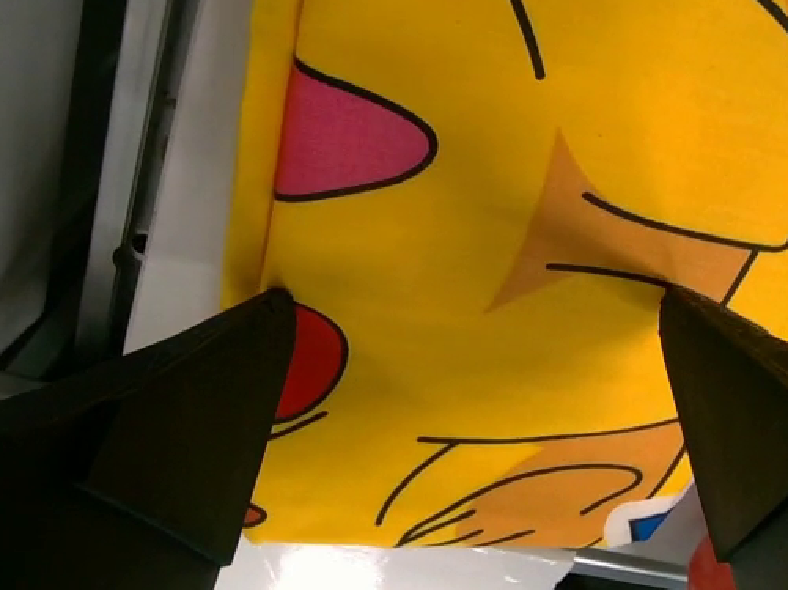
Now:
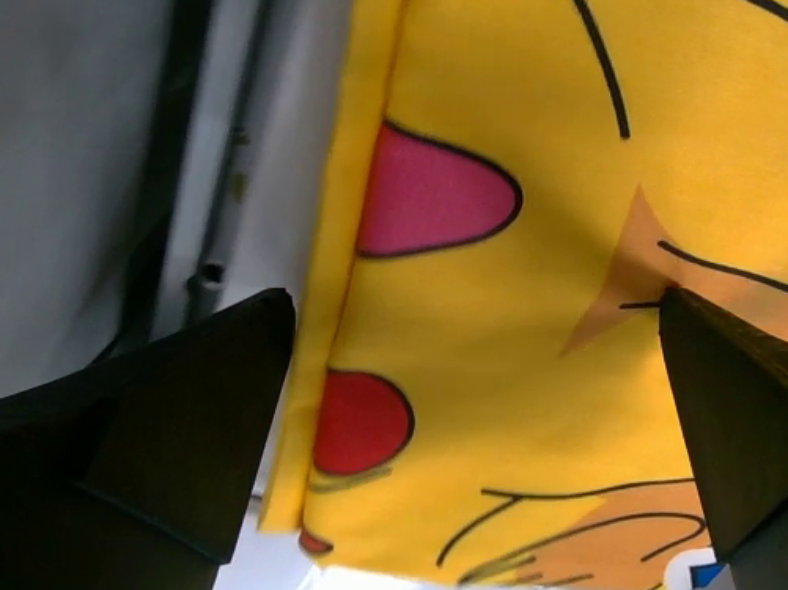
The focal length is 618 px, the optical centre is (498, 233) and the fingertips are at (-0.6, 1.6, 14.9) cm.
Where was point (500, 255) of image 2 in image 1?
[417, 201]
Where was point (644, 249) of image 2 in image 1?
[568, 202]
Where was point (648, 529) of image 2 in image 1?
[587, 480]
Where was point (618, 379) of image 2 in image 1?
[549, 336]
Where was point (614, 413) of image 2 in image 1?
[546, 367]
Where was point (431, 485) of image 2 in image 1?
[366, 436]
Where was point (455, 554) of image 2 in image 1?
[394, 510]
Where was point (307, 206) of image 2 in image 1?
[225, 155]
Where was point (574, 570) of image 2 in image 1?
[515, 525]
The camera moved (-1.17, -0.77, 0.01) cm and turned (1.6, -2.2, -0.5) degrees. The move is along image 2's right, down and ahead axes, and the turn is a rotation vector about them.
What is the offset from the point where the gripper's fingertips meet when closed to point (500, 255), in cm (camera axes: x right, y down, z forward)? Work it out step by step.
Same point in image 1: (417, 201)
Lens distortion: small
With the camera's turn undone = (417, 201) rotated by (-1.6, 2.2, 0.5) degrees = (441, 218)
Disparity in x = 441 − 500 = -59 px
Pixels from centre = 441 − 498 = -57 px
Depth = (focal length × move right − pixels from centre × move ahead) / disparity = (618 × (-1.17) − (-57) × 0.01) / (-59) = (-723.06 − (-0.57)) / (-59) = -722.49 / (-59) = 12.2 cm
Right of the camera = (x − centre x) × depth / focal length = (500 − 498) × 12.2 / 618 = 0.0 cm
Down from the camera = (y − centre y) × depth / focal length = (255 − 233) × 12.2 / 618 = 0.4 cm
Offset = (right, down, depth) − fingertips = (0.0, 0.4, 12.2) − (-0.6, 1.6, 14.9) = (0.6, -1.2, -2.7) cm
Between the fingers? no
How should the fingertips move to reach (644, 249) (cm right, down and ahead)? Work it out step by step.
Same point in image 1: (568, 202)
Lens distortion: small
With the camera's turn undone = (568, 202) rotated by (-1.6, 2.2, 0.5) degrees = (592, 220)
Disparity in x = 592 − 644 = -52 px
Pixels from centre = 592 − 498 = 94 px
Depth = (focal length × move right − pixels from centre × move ahead) / disparity = (618 × (-1.17) − 94 × 0.01) / (-52) = (-723.06 − 0.94) / (-52) = -724 / (-52) = 13.9 cm
Right of the camera = (x − centre x) × depth / focal length = (644 − 498) × 13.9 / 618 = 3.3 cm
Down from the camera = (y − centre y) × depth / focal length = (249 − 233) × 13.9 / 618 = 0.4 cm
Offset = (right, down, depth) − fingertips = (3.3, 0.4, 13.9) − (-0.6, 1.6, 14.9) = (3.9, -1.2, -1.0) cm
Between the fingers? maybe
